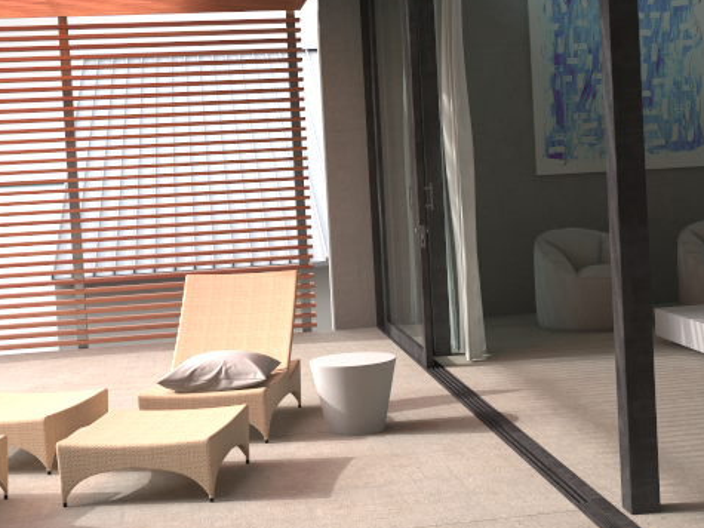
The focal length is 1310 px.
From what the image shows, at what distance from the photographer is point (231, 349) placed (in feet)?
25.7

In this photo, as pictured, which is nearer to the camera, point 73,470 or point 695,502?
point 695,502

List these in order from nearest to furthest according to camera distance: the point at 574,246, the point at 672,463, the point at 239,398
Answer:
the point at 672,463 → the point at 239,398 → the point at 574,246

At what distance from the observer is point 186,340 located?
792cm

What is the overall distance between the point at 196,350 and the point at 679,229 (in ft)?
18.4

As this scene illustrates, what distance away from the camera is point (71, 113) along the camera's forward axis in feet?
36.7

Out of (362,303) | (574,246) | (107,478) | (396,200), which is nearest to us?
(107,478)

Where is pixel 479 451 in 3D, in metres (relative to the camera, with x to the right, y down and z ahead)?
(0.64, 0.94, 6.57)

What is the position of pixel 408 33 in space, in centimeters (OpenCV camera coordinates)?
(39, -158, 890)

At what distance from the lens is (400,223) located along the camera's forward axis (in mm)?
9926

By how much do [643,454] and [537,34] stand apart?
6.89 m

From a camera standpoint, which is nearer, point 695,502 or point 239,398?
point 695,502

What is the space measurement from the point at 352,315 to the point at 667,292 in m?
2.90

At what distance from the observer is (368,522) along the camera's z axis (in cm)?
544

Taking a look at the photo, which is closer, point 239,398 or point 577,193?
point 239,398

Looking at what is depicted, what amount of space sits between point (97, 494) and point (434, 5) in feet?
15.9

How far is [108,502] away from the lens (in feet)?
20.0

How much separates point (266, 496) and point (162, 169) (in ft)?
35.1

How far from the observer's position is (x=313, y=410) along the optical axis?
7.94 meters

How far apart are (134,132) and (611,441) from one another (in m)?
11.8

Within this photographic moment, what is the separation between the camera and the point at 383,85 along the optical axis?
1038 centimetres

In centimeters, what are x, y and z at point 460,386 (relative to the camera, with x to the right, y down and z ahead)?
(69, 77, 833)

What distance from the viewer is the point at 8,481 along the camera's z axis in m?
6.64
